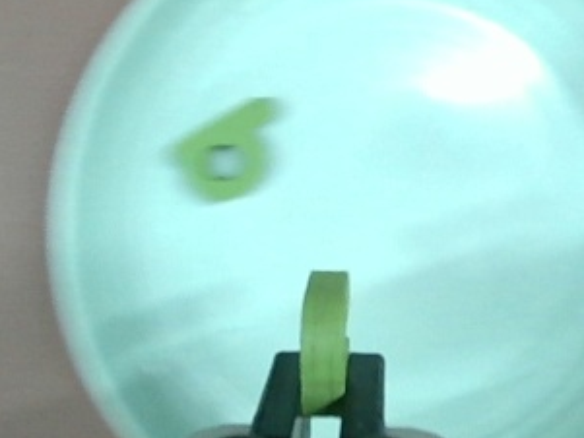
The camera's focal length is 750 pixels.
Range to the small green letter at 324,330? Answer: About 15cm.
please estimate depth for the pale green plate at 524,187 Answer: About 24cm.
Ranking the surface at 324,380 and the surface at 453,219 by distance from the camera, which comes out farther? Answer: The surface at 453,219.
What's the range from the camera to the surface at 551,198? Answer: About 24cm.
